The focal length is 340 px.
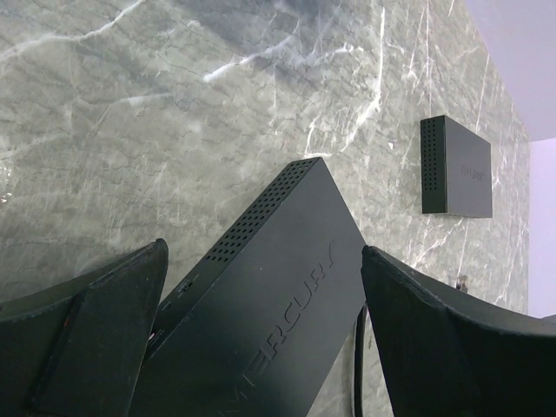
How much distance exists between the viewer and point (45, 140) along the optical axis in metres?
0.127

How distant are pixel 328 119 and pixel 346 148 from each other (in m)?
0.028

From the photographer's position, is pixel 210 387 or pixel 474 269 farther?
pixel 474 269

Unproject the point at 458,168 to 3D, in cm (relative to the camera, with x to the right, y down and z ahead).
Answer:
(19.3, -4.4, 35.9)

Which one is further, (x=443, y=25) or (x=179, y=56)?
(x=443, y=25)

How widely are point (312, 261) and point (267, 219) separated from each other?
38 mm

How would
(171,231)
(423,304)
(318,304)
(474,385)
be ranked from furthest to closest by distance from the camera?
(318,304)
(171,231)
(423,304)
(474,385)

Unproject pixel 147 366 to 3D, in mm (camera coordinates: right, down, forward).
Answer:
(-47, 56, 121)

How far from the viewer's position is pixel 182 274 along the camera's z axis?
164mm

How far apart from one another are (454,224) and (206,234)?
350 mm

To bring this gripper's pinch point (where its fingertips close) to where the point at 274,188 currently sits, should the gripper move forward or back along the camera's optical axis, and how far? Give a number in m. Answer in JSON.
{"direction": "forward", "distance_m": 0.046}

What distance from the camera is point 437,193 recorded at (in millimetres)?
340

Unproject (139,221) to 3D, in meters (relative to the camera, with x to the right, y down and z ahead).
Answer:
(-0.061, 0.005, 0.151)

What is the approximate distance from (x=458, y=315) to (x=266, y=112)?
0.163m

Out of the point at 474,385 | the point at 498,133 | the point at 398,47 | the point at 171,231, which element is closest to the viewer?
the point at 474,385

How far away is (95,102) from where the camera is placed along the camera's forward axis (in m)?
0.140

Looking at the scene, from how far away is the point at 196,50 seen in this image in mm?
174

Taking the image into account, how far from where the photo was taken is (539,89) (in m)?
0.620

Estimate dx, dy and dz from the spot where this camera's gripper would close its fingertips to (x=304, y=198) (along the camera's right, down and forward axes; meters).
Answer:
(0.021, -0.024, 0.037)

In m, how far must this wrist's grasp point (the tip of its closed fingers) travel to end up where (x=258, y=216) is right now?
0.030

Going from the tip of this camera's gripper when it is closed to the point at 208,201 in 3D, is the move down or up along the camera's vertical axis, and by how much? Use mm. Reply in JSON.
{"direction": "up", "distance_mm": 22}

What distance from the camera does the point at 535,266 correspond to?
709mm

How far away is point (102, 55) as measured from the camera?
0.468 feet

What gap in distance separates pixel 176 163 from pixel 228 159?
3.1 centimetres

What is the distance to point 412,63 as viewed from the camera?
350 millimetres

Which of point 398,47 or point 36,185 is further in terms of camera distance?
point 398,47
